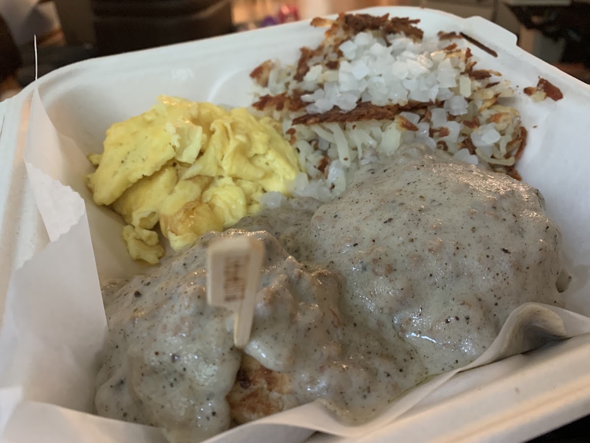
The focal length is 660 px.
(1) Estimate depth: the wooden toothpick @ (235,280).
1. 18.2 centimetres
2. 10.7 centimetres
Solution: 1.
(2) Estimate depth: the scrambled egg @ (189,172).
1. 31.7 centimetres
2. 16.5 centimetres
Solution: 1.
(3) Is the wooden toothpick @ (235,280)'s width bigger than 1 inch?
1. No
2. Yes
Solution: 1.
